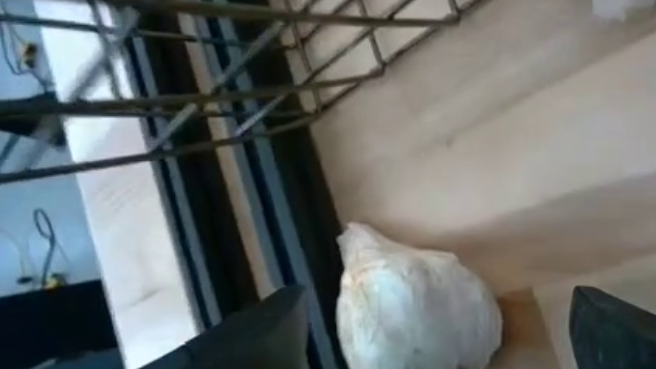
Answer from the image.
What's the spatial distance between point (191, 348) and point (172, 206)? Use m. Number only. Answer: 0.138
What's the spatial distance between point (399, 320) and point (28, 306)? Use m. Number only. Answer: 1.875
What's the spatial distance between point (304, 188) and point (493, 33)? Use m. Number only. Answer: 0.076
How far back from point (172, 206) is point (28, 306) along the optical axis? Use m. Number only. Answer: 1.471
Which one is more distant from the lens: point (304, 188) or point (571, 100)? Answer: point (304, 188)
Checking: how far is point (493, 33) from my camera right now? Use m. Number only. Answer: 0.131
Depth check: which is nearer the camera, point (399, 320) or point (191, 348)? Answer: point (191, 348)
